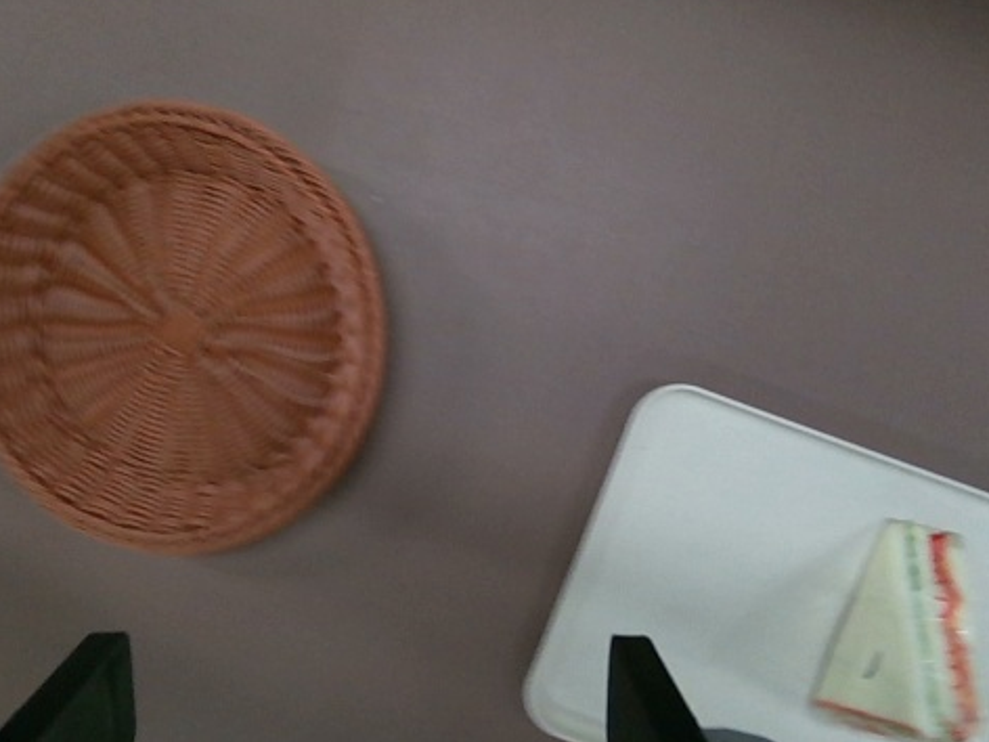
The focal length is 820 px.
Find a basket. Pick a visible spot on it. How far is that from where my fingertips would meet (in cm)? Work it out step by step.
Where the fingertips would meet: at (377, 646), depth ≈ 16.3 cm
Basket: at (172, 307), depth ≈ 56.7 cm
Ahead = object depth − fingertip depth = 56.7 − 16.3 = 40.4 cm
Right of the fingertips ≈ -17.2 cm
Down from the fingertips ≈ -10.8 cm
Distance = √(ahead² + right² + down²) = √(40.4² + (-17.2)² + (-10.8)²) = 45.2 cm
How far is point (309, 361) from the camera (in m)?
0.562
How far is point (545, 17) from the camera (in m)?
0.545
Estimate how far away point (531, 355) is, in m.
0.564
